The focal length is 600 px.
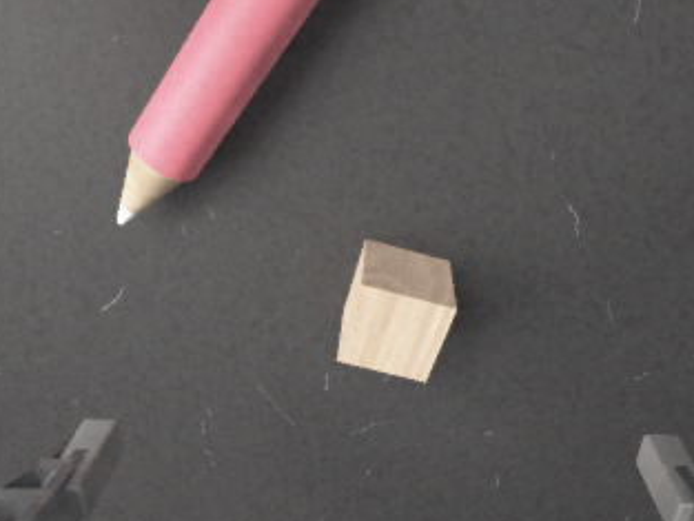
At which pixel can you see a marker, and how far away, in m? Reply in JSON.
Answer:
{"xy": [253, 16], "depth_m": 0.125}

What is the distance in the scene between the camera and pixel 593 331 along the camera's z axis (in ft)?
0.577

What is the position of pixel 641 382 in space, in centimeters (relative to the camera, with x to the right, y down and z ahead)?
(9.3, 3.8, 18.4)

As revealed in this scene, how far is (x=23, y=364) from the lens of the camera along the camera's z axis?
0.648 feet

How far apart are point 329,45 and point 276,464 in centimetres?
14.2

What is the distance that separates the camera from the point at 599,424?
0.193 metres

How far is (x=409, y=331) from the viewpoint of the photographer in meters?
0.151

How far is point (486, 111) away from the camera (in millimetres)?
147

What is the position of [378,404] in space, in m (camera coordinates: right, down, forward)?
(0.010, 0.047, 0.196)

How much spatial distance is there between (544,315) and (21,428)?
0.589 feet

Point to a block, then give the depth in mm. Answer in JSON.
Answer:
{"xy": [397, 311], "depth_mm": 148}

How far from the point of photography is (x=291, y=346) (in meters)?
0.187

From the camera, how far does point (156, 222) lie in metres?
0.169

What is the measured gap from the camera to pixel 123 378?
0.197m

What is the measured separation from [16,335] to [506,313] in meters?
0.151
